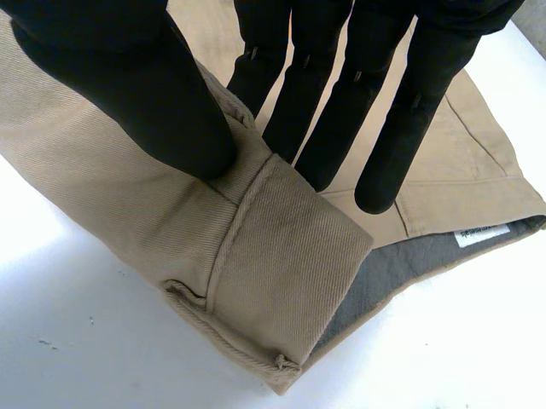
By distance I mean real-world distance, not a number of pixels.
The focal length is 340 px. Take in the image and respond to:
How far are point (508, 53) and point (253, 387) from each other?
577 mm

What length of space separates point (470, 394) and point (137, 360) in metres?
0.197

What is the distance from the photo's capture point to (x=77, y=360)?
0.143m

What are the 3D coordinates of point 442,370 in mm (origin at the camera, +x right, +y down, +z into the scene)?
(107, 104, 206)

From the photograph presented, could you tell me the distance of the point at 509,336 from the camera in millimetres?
238

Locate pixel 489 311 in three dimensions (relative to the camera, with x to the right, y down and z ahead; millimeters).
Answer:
(158, 79, 240)

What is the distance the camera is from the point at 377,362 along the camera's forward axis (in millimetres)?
192

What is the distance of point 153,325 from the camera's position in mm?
158

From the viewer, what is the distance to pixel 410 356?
7.94 inches

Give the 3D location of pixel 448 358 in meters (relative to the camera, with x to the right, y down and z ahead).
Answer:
(0.113, 0.099, 0.211)

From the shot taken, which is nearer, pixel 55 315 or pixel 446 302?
pixel 55 315

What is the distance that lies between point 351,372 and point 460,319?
96 millimetres

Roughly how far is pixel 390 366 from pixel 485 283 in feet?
0.372

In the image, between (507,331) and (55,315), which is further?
(507,331)

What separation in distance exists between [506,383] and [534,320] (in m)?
0.064

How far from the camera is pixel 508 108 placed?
40.8 cm

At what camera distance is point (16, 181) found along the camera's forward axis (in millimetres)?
167

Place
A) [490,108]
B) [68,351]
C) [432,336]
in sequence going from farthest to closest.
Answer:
[490,108] → [432,336] → [68,351]

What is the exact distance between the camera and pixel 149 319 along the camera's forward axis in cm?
15.9

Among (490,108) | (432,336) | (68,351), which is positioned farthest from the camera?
(490,108)

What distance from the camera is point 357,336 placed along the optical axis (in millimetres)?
194

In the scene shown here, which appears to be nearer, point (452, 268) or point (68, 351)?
point (68, 351)
